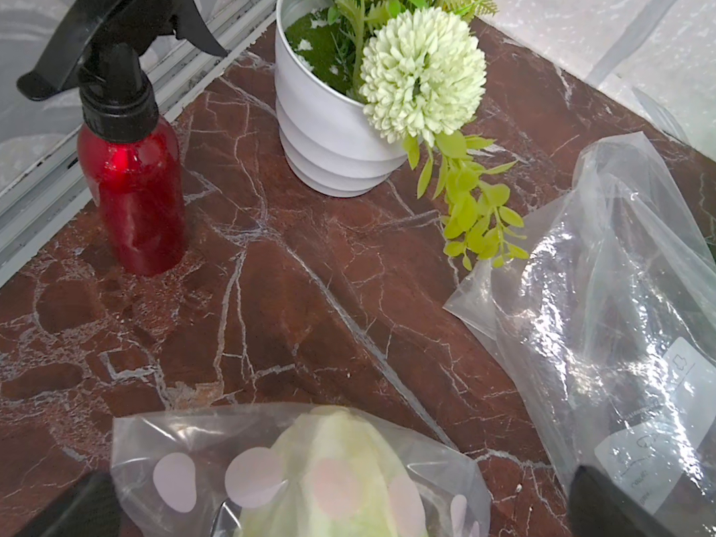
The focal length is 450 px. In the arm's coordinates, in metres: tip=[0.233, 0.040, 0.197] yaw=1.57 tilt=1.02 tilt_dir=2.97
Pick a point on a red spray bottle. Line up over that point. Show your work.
Red spray bottle: pixel (134, 5)
Going straight down, the gripper lands at: (252, 510)
Gap right in the image: about -0.078 m
Gap up in the image: about 0.154 m
Image right, in the arm's axes = (cos(yaw), sin(yaw)) = (cos(1.57), sin(1.57)) = (0.001, 1.000)
Image up, in the arm's axes = (-sin(yaw), cos(yaw)) = (-1.000, 0.001)
Move = gap right * image right + gap up * image up = -0.078 * (0.001, 1.000) + 0.154 * (-1.000, 0.001) = (-0.154, -0.078) m
Goal = tip + move = (0.233, 0.040) + (-0.154, -0.078) = (0.079, -0.038) m
Distance to move = sqrt((-0.154)^2 + (-0.078)^2) = 0.173 m
Already lined up (within 0.02 m)? 0.173 >= 0.02, so no
